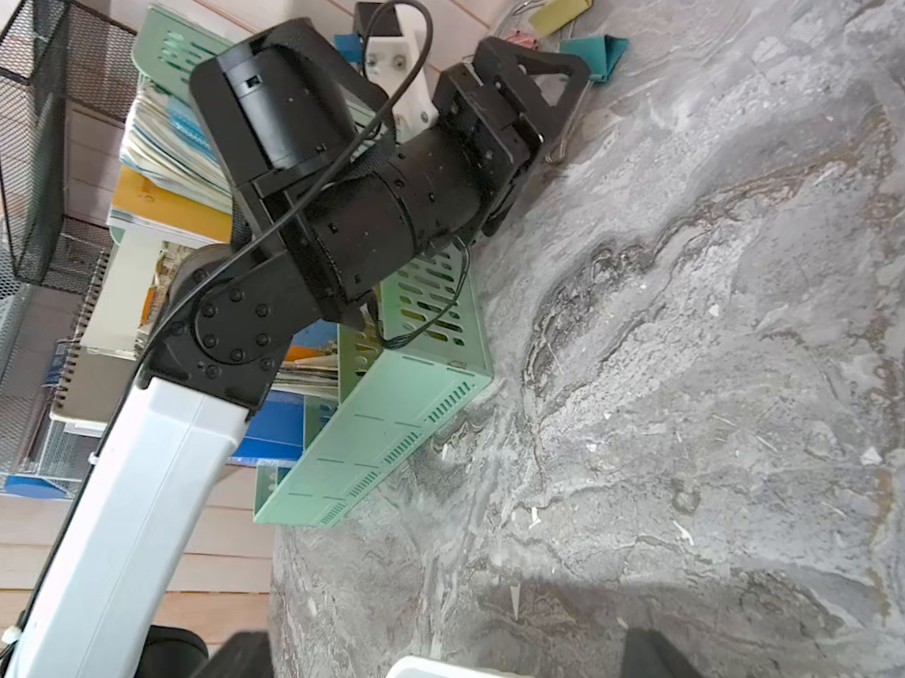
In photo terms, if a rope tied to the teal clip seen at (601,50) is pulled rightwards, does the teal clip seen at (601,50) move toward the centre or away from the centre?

away from the centre

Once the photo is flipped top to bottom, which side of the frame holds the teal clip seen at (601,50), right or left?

right

